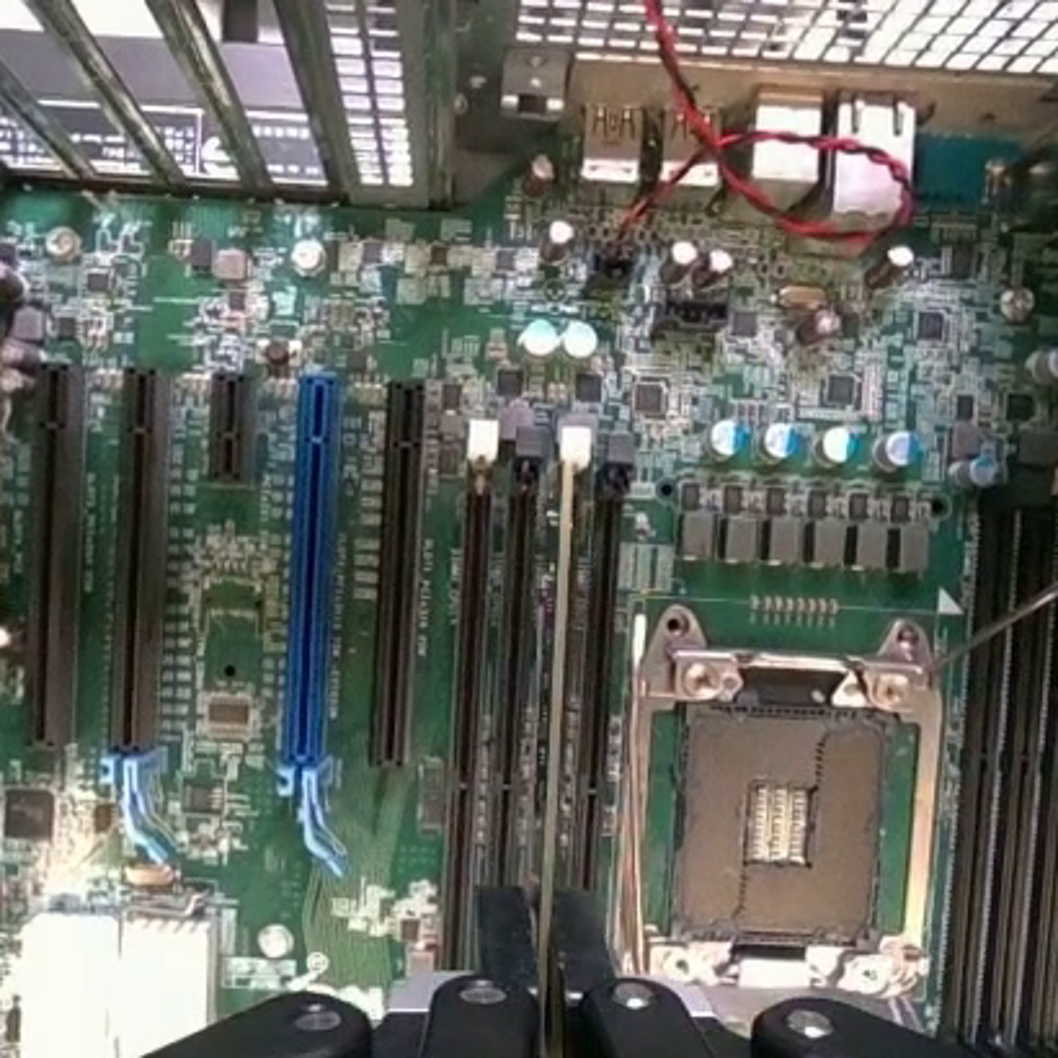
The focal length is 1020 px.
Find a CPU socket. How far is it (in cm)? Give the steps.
Position in the image: (778, 814)
Endpoints: (629, 783), (936, 801)
Apparent span = √((936 − 629)² + (801 − 783)²) = 308 px
True span ≈ 7.5 cm
Depth = focal length × true span / apparent span = 1020 × 7.5 / 308 = 24.8 cm
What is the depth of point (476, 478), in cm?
23.6
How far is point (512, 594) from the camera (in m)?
0.240
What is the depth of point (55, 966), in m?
0.238
